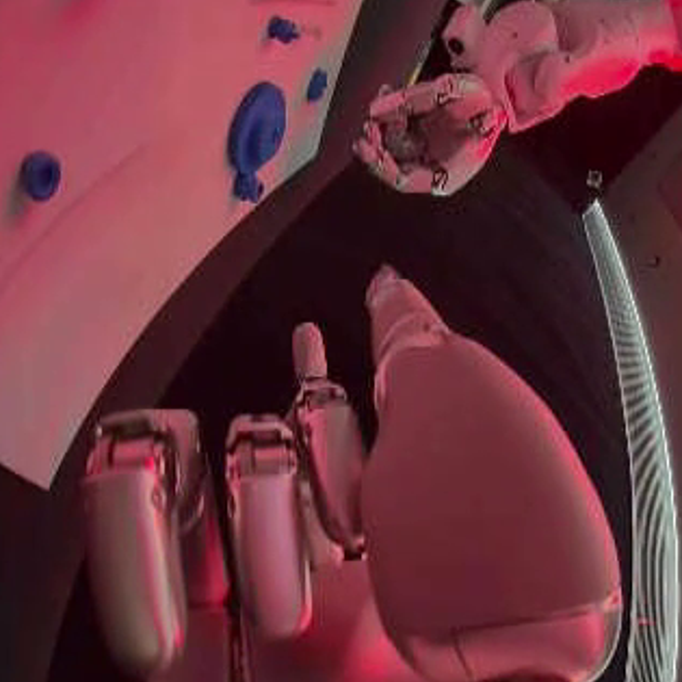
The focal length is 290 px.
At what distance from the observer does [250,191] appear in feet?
0.78

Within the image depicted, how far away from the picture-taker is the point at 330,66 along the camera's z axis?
0.27 m

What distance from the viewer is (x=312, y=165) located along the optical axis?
39.3 cm

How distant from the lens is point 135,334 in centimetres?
19.5

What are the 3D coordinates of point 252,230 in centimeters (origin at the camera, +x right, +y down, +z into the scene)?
(-10.3, -10.1, 32.4)

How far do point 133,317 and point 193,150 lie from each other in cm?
9.9

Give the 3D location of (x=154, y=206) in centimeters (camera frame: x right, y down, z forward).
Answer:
(-11.8, -6.9, 16.1)

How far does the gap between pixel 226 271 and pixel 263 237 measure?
0.07 m

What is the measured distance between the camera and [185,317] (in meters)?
0.27

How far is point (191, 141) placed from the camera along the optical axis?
16.3 cm

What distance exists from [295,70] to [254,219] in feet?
0.45

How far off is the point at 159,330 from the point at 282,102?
17.9 cm

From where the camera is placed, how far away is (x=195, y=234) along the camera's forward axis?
0.22 meters

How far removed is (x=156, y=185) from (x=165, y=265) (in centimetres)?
5.7

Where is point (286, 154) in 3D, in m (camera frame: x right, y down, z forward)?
(-0.062, -0.162, 0.299)

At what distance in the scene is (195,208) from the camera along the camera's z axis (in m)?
0.20

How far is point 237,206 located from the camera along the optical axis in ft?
0.85
